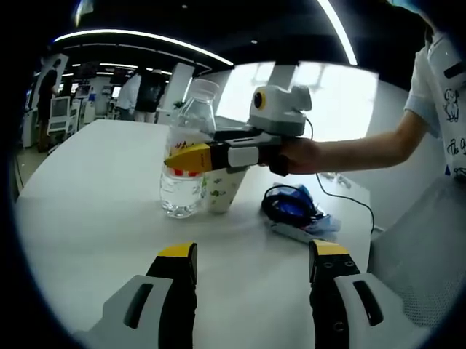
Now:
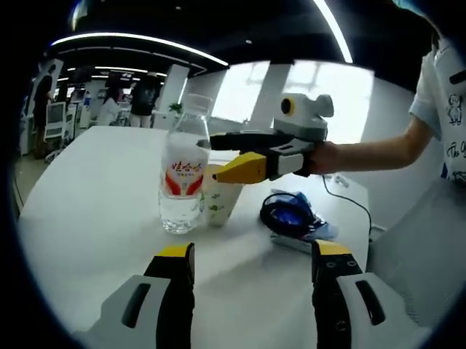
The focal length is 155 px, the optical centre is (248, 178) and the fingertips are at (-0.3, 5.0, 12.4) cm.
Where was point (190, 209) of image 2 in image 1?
[191, 193]
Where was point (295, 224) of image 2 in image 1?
[297, 215]
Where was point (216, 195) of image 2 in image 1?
[218, 179]
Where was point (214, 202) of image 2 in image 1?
[216, 187]
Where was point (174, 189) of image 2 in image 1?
[177, 170]
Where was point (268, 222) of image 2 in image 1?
[269, 213]
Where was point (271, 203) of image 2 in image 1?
[273, 195]
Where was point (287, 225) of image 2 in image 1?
[289, 215]
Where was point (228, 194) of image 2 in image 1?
[230, 179]
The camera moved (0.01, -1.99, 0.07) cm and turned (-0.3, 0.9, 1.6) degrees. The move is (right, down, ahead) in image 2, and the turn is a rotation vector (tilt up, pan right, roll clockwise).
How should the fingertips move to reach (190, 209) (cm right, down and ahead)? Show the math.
Match in image 1: (191, 193)
Lens distortion: too large to triangulate
Depth ≈ 18.2 cm
Right of the camera ≈ -7.2 cm
Down from the camera ≈ 3.9 cm
Offset = (right, down, depth) − fingertips = (-7.2, 3.9, 18.2) − (-0.3, 5.0, 12.4) = (-6.9, -1.1, 5.8) cm
Between the fingers? no
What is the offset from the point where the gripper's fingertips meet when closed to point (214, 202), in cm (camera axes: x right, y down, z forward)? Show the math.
Match in image 1: (216, 187)
Lens distortion: small
Corrected for the turn = (216, 187) rotated by (0.3, -0.9, -1.6) degrees = (214, 187)
Parallax in y = 187 − 202 = -15 px
Pixels from centre = 187 − 178 = 9 px
Depth = (focal length × move down − pixels from centre × move ahead) ÷ parallax = (155 × (-1.99) − 9 × 0.07) ÷ (-15) = (-308.45 − 0.63) ÷ (-15) = -309.08 ÷ (-15) = 20.6 cm
Right of the camera = (x − centre x) × depth ÷ focal length = (214 − 248) × 20.6 ÷ 155 = -4.5 cm
Down from the camera = (y − centre y) × depth ÷ focal length = (202 − 178) × 20.6 ÷ 155 = 3.2 cm
Offset = (right, down, depth) − fingertips = (-4.5, 3.2, 20.6) − (-0.3, 5.0, 12.4) = (-4.2, -1.8, 8.2) cm
Between the fingers? no
